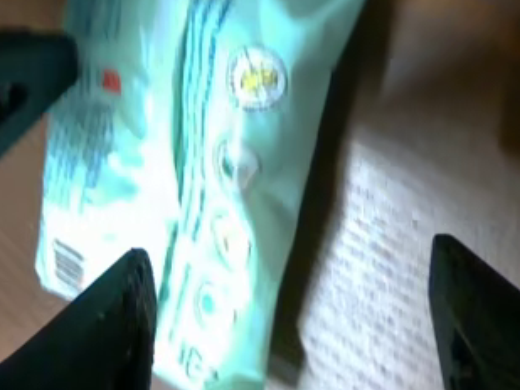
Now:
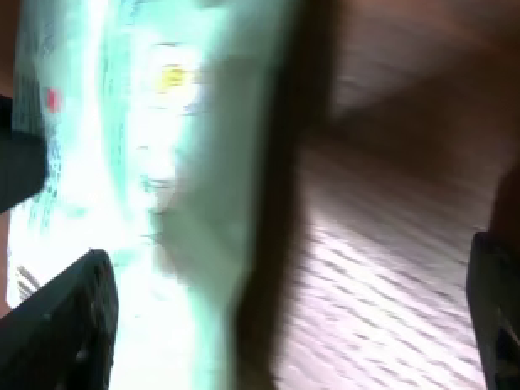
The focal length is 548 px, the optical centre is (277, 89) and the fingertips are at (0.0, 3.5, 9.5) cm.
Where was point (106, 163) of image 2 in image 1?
[170, 147]
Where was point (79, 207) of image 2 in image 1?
[130, 185]
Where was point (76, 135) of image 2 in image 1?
[137, 117]
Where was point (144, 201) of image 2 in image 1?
[206, 184]
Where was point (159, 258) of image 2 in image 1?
[220, 231]
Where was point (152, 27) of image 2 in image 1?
[238, 30]
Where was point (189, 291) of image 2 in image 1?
[248, 262]
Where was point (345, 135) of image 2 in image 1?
[392, 113]
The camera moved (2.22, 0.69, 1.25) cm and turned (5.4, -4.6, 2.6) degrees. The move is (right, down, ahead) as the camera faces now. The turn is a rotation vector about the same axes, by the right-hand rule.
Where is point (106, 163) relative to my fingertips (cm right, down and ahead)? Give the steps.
Same point in image 1: (170, 147)
Lens distortion: small
With the camera's turn undone = (170, 147) rotated by (-5.4, 4.6, -2.6) degrees = (218, 203)
Parallax in x = 218 - 106 = 112 px
Pixels from centre = 218 - 277 = -59 px
Depth = (focal length · move right - pixels from centre · move ahead) / parallax = (548 · 2.22 - (-59) · 1.25) / 112 = (1216.56 - (-73.75)) / 112 = 1290.31 / 112 = 11.5 cm
Right of the camera = (x - centre x) · depth / focal length = (106 - 277) · 11.5 / 548 = -3.6 cm
Down from the camera = (y - centre y) · depth / focal length = (163 - 89) · 11.5 / 548 = 1.6 cm
Offset = (right, down, depth) - fingertips = (-3.6, 1.6, 11.5) - (0.0, 3.5, 9.5) = (-3.6, -1.9, 2.0) cm
Between the fingers? no
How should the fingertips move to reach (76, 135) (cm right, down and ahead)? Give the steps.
Same point in image 1: (137, 117)
Lens distortion: small
With the camera's turn undone = (137, 117) rotated by (-5.4, 4.6, -2.6) degrees = (184, 174)
Parallax in x = 184 - 76 = 108 px
Pixels from centre = 184 - 277 = -93 px
Depth = (focal length · move right - pixels from centre · move ahead) / parallax = (548 · 2.22 - (-93) · 1.25) / 108 = (1216.56 - (-116.25)) / 108 = 1332.81 / 108 = 12.3 cm
Right of the camera = (x - centre x) · depth / focal length = (76 - 277) · 12.3 / 548 = -4.5 cm
Down from the camera = (y - centre y) · depth / focal length = (135 - 89) · 12.3 / 548 = 1.0 cm
Offset = (right, down, depth) - fingertips = (-4.5, 1.0, 12.3) - (0.0, 3.5, 9.5) = (-4.5, -2.5, 2.8) cm
Between the fingers? no
